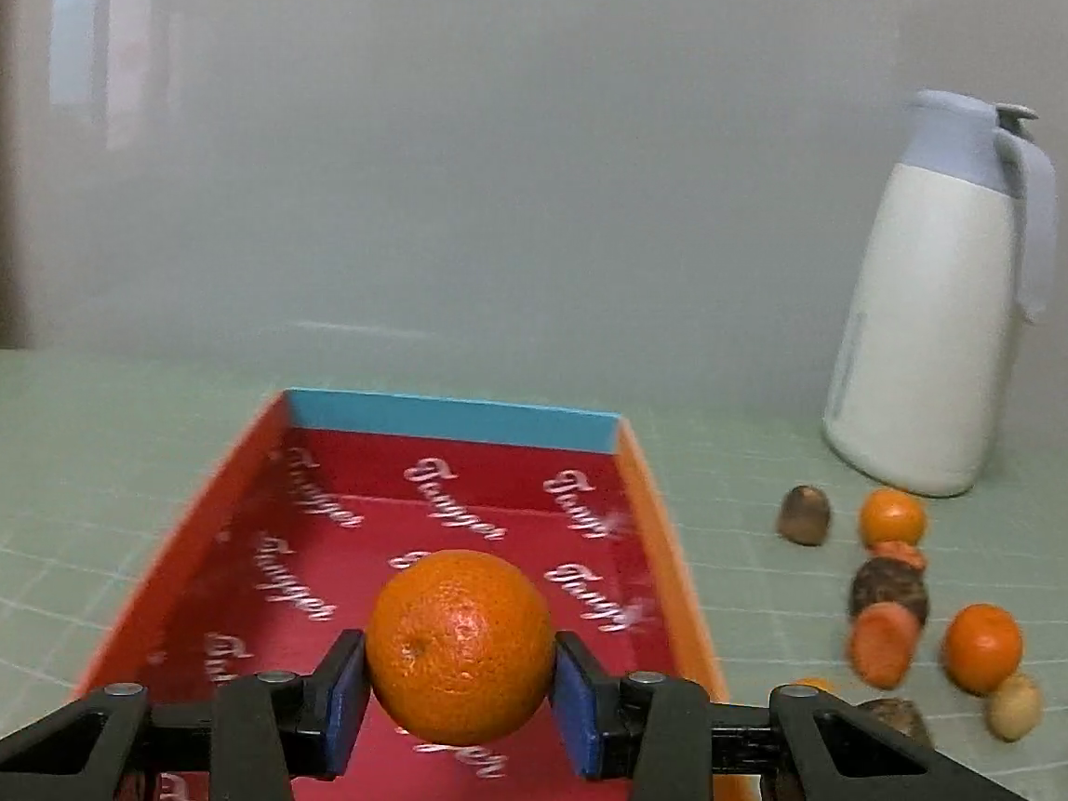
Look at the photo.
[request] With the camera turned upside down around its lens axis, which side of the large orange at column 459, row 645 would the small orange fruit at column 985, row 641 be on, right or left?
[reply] left
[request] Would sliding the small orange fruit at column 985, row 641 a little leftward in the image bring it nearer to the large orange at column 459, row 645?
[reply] yes
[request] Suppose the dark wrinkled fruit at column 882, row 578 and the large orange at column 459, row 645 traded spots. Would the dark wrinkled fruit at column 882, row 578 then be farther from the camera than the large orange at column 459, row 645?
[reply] no
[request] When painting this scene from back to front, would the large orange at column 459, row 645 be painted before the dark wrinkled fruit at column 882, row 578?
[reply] no
